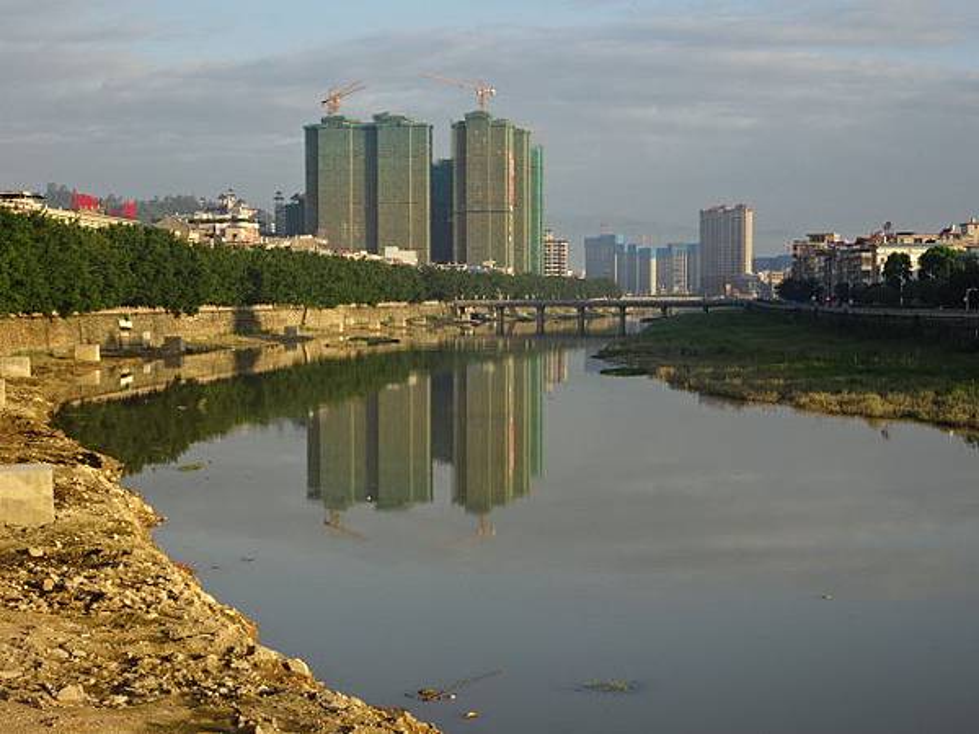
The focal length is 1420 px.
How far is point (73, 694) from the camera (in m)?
15.172
